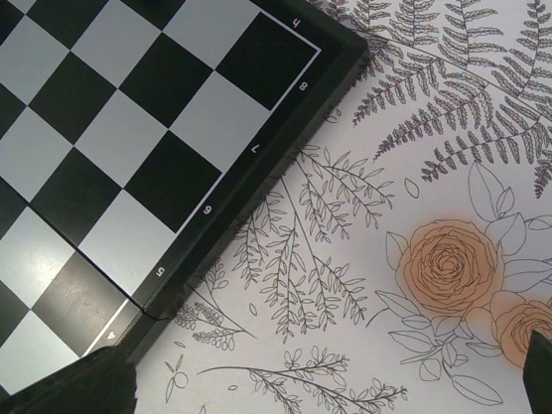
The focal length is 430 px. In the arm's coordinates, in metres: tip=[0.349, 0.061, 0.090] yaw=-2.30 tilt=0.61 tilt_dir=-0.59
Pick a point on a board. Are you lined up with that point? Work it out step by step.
Board: pixel (118, 93)
Going straight down, the gripper lands at: (359, 329)
Error right in the picture ≈ -0.102 m
Error up in the picture ≈ 0.101 m
Picture right, in the arm's axes = (cos(yaw), sin(yaw)) = (cos(-2.30), sin(-2.30)) = (-0.666, -0.746)
Picture up, in the arm's axes = (-sin(yaw), cos(yaw)) = (0.746, -0.666)
Move = error right × picture right + error up × picture up = -0.102 × (-0.666, -0.746) + 0.101 × (0.746, -0.666) = (0.143, 0.009) m
New position = tip + move = (0.349, 0.061) + (0.143, 0.009) = (0.492, 0.070) m
Length of the move = √(0.143² + 0.009²) = 0.143 m
Lined up (within 0.02 m)? 0.143 ≥ 0.02, so no
